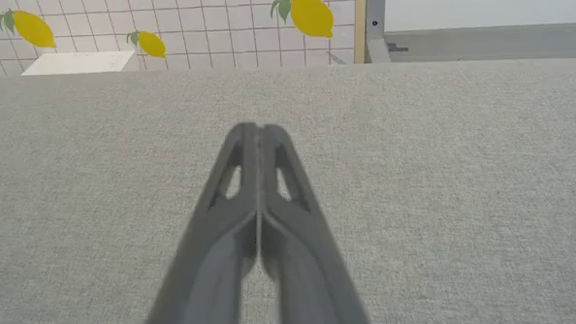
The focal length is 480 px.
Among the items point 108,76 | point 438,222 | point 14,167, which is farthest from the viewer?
point 108,76

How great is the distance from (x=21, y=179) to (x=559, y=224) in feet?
1.07

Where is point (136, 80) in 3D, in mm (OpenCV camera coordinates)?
(-141, -75, 431)

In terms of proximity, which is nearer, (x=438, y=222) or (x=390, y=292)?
(x=390, y=292)

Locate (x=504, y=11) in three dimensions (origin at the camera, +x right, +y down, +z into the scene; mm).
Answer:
(475, -330, 1057)

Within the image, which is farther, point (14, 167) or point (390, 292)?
point (14, 167)

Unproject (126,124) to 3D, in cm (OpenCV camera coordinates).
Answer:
(-12.5, -2.8, 36.3)

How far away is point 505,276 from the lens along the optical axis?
244 mm

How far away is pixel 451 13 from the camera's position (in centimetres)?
106.7

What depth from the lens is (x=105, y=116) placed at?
37.5 centimetres

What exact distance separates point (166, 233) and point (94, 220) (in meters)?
0.05

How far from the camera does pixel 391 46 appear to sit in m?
1.13

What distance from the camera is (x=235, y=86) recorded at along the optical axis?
408mm

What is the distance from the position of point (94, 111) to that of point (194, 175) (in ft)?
0.45

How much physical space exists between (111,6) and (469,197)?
844mm

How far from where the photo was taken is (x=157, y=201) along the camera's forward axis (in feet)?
0.96

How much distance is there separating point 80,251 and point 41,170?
0.300 feet

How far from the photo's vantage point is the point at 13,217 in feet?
0.94

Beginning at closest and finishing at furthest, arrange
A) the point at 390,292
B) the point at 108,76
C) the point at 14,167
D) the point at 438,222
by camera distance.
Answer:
the point at 390,292 < the point at 438,222 < the point at 14,167 < the point at 108,76

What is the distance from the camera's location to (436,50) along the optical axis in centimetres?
110.1

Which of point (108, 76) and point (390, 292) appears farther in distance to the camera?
point (108, 76)

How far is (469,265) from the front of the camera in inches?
9.84

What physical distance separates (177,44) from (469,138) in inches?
29.52
